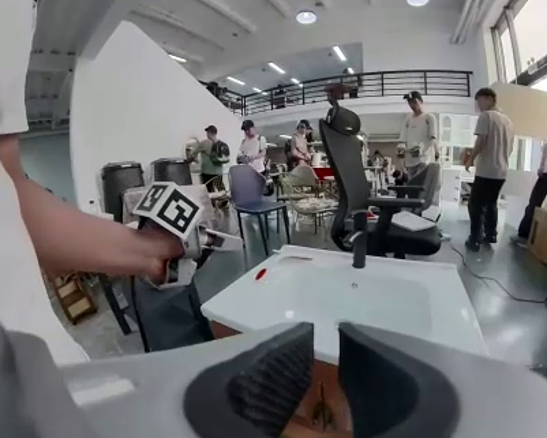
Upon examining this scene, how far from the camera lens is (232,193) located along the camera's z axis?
208.2 cm

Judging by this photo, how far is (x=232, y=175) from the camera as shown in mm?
2083

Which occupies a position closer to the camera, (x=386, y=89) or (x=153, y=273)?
(x=153, y=273)

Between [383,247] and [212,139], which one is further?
[212,139]

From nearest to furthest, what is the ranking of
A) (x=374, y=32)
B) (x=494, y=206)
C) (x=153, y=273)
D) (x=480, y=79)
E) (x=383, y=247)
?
(x=153, y=273) < (x=383, y=247) < (x=494, y=206) < (x=480, y=79) < (x=374, y=32)

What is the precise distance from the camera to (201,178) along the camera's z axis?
429.6 cm

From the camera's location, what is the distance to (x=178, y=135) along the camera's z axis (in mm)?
4047

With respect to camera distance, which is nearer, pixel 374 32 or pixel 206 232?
pixel 206 232

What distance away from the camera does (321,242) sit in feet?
6.93

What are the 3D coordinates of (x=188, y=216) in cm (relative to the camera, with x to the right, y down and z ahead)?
(-13.6, -0.4, 33.3)

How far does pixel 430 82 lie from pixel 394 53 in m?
1.35

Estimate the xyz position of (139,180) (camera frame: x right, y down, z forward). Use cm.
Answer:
(-202.8, -56.1, 297.9)

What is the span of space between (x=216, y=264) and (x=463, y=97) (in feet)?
21.74

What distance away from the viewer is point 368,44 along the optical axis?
4.61 m

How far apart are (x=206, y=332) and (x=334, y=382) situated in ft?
4.09

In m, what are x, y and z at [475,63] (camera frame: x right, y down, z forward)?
(4.982, -4.276, 2.989)

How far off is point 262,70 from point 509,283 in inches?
322.33

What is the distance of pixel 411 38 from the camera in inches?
153.56

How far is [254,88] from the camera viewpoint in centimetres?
685.7

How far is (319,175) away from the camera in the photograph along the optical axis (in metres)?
2.72

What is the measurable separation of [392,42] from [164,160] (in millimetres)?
6587

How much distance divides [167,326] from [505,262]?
279.7 centimetres

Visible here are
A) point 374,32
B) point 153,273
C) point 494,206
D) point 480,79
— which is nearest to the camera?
point 153,273
